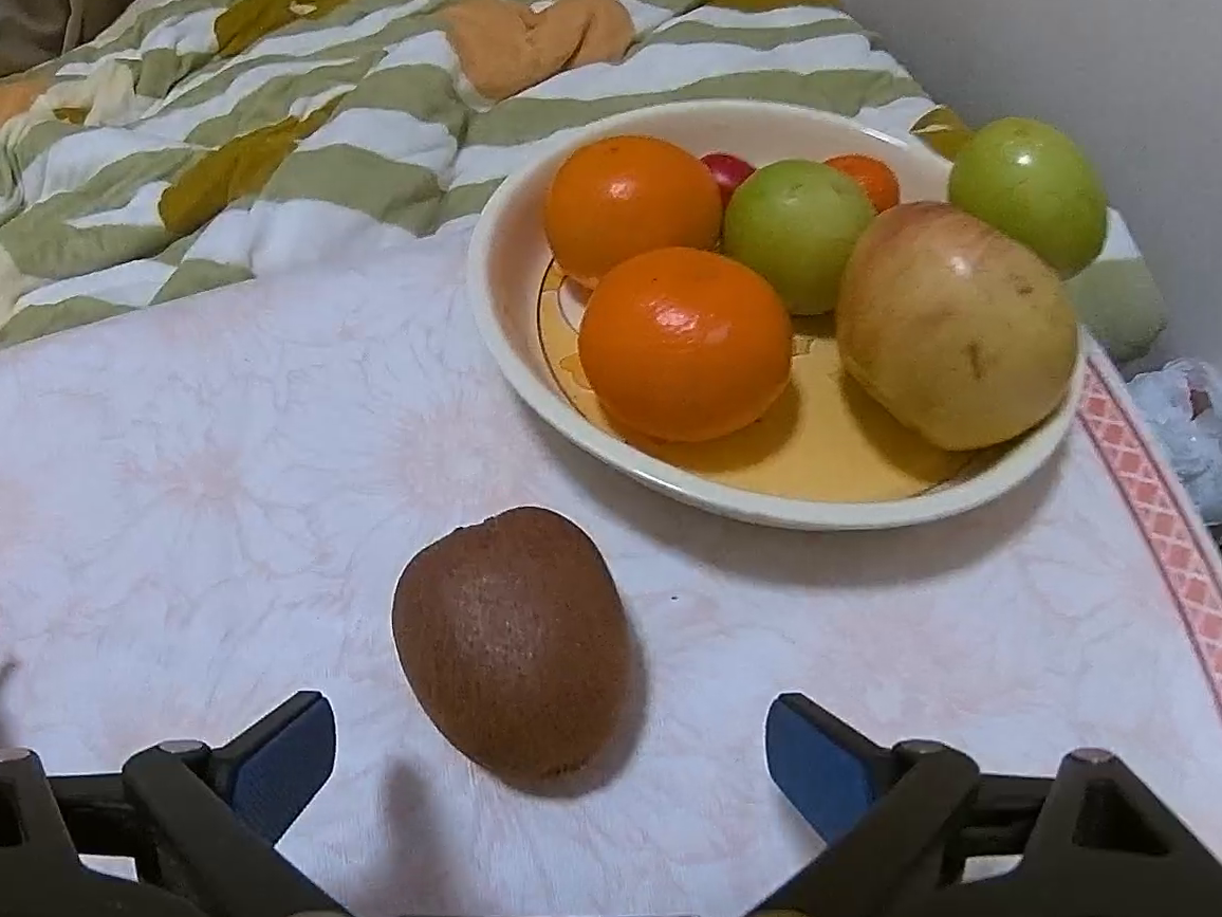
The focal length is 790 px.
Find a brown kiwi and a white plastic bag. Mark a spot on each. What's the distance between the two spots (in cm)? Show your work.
Brown kiwi: pixel (510, 639), depth ~ 16.7 cm
White plastic bag: pixel (1202, 427), depth ~ 52.8 cm
Offset in the image plane ~ 61.2 cm
Depth offset = 52.8 - 16.7 = 36.1 cm
Straight-line distance = sqrt(offset in the image plane**2 + depth offset**2) = sqrt(61.2**2 + 36.1**2) = 71.1 cm
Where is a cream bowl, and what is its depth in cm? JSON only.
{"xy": [499, 311], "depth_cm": 23.2}
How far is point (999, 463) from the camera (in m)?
0.187
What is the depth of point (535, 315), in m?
0.256
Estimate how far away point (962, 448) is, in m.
0.196
